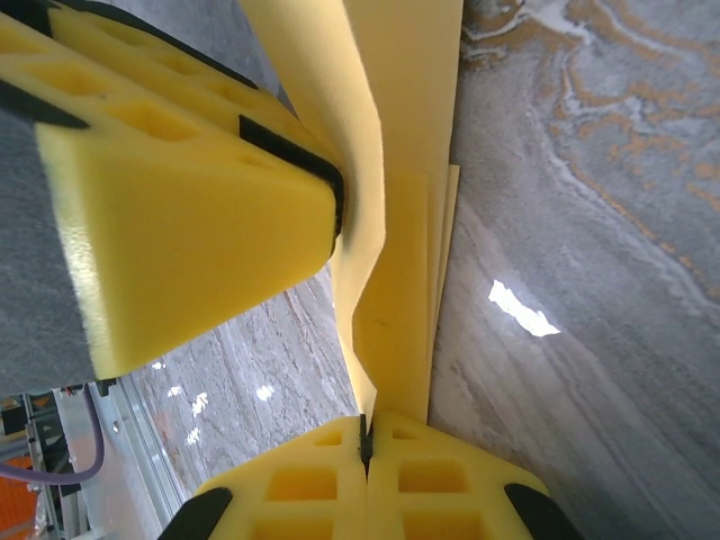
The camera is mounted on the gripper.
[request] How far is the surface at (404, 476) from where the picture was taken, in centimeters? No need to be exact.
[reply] 7 cm
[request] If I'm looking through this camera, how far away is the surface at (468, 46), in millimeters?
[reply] 67 mm
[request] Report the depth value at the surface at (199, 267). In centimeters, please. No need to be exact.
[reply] 6 cm
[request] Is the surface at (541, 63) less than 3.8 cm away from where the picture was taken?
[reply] no
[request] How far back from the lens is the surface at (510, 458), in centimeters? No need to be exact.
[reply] 7 cm
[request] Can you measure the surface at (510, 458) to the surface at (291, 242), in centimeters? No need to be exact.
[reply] 5 cm
